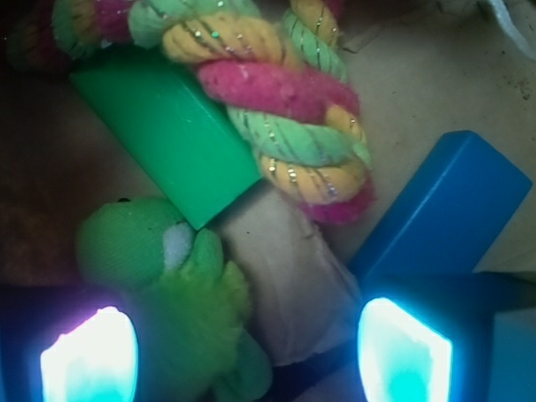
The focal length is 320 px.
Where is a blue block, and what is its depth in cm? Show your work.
Location: (465, 190)
Endpoints: (400, 193), (483, 254)
Span in the image = sqrt((483 - 400)**2 + (254 - 193)**2) = 103 px
Real span ~ 3.3 cm
Depth = focal length * real span / span in the image = 320 * 3.3 / 103 = 10.3 cm
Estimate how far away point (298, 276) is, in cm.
9.9
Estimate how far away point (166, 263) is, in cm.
8.6
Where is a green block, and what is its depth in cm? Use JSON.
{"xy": [178, 133], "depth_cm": 9.2}
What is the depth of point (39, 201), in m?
0.116
